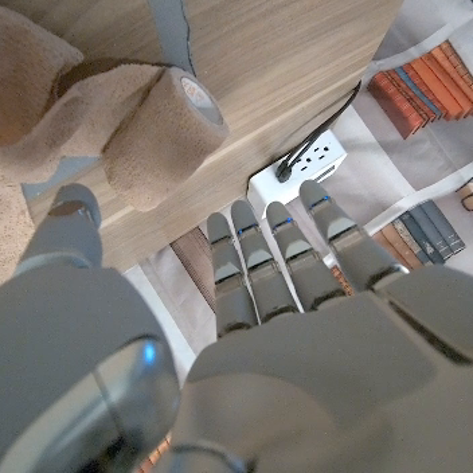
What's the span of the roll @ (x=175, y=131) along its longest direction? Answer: 8.0 centimeters
